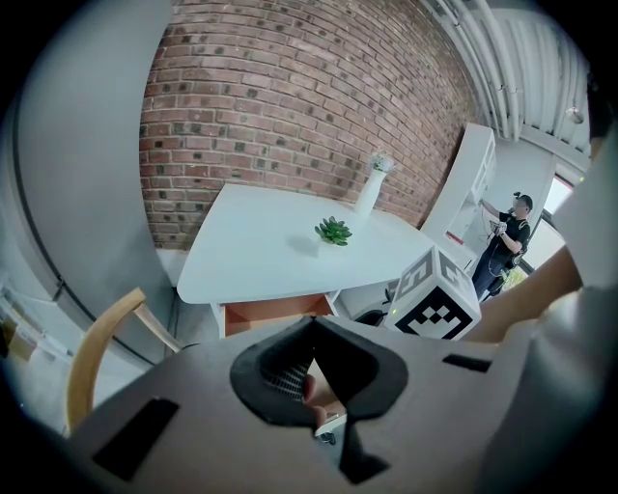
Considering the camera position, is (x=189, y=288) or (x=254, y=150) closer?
(x=189, y=288)

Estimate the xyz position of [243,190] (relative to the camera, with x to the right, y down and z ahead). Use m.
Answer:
(-0.283, -0.235, 0.566)

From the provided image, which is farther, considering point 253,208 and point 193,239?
point 193,239

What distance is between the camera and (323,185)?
2.581ft

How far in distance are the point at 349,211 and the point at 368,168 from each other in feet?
1.181

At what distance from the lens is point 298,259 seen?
0.293 m

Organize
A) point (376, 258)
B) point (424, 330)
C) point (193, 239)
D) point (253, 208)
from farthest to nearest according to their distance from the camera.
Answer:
point (193, 239) → point (253, 208) → point (376, 258) → point (424, 330)

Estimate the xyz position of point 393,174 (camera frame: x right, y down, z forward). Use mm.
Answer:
(593, -515, 903)

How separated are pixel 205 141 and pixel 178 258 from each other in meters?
0.649

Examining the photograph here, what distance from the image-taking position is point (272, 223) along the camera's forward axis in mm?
391

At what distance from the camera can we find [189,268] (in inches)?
7.50

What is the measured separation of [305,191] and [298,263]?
0.592m

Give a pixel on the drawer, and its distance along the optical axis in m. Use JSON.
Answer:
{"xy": [275, 314], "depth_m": 0.402}

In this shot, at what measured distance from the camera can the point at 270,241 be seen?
31.5 cm

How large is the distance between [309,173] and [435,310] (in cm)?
76.8

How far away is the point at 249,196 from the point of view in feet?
1.711

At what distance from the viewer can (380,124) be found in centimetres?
66.1

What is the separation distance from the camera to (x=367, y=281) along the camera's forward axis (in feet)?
0.983
